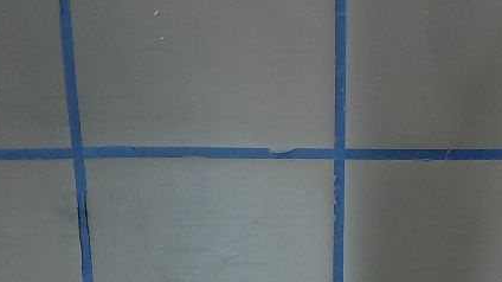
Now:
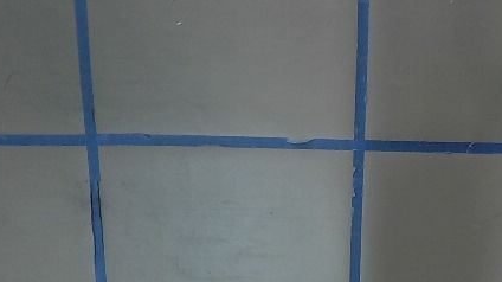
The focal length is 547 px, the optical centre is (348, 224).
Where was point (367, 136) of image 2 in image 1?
[347, 145]
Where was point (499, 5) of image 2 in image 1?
[472, 16]
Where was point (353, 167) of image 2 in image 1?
[334, 175]
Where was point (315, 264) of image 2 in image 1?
[299, 272]
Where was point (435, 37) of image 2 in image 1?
[411, 48]
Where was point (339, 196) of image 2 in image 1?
[321, 204]
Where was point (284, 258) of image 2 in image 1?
[269, 266]
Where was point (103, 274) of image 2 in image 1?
out of view
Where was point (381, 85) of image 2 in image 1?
[360, 95]
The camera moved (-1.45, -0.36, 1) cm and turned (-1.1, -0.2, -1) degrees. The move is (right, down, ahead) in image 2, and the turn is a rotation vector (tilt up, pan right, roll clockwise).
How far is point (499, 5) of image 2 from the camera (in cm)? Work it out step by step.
Same point in image 1: (472, 16)
Lens distortion: small
Corrected for the turn = (472, 16) rotated by (1.1, 0.2, 1) degrees = (479, 6)
Disparity in x = 479 - 499 = -20 px
Pixels from centre = 479 - 348 = 131 px
Depth = (focal length * move right - pixels from centre * move ahead) / disparity = (547 * (-1.45) - 131 * 1) / (-20) = (-793.15 - 131) / (-20) = -924.15 / (-20) = 46.2 cm
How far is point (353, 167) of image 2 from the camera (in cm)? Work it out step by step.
Same point in image 1: (334, 175)
Lens distortion: small
Corrected for the turn = (334, 175) rotated by (1.1, 0.2, 1) degrees = (337, 164)
Disparity in x = 337 - 353 = -16 px
Pixels from centre = 337 - 348 = -11 px
Depth = (focal length * move right - pixels from centre * move ahead) / disparity = (547 * (-1.45) - (-11) * 1) / (-16) = (-793.15 - (-11)) / (-16) = -782.15 / (-16) = 48.9 cm
